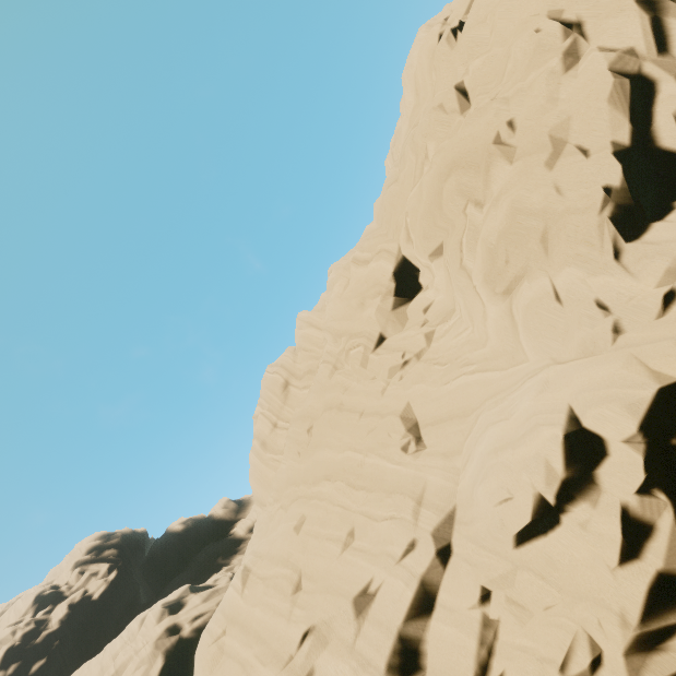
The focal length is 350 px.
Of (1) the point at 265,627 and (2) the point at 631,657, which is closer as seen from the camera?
(2) the point at 631,657

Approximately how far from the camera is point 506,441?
31.3 ft

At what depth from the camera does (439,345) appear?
16.0m

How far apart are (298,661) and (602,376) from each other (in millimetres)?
11742

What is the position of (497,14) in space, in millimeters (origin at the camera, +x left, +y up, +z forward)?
(-5891, 11932, 13106)

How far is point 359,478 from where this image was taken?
1462cm

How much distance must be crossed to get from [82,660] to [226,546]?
2713 cm

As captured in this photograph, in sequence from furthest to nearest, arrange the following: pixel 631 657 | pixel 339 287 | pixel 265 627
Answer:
pixel 339 287
pixel 265 627
pixel 631 657

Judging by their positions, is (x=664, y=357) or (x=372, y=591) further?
(x=372, y=591)

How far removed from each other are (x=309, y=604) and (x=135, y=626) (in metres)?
55.8

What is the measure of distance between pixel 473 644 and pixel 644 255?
10.8 m

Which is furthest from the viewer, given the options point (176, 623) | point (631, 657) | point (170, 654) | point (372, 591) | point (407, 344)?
point (176, 623)

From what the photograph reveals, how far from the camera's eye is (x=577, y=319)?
31.6 ft

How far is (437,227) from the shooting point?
14527mm

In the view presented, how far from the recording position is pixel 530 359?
456 inches

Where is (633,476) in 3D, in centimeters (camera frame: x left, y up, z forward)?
(-661, -310, 783)

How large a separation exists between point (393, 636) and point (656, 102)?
16.5 meters

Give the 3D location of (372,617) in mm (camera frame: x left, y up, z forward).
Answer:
(-1061, -8460, 10487)

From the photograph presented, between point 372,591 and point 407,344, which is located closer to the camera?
point 372,591

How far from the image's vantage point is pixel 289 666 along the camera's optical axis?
10.4 metres

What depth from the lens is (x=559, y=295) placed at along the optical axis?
10098 mm

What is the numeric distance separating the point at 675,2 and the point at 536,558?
15894 mm

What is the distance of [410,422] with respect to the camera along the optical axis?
1509cm
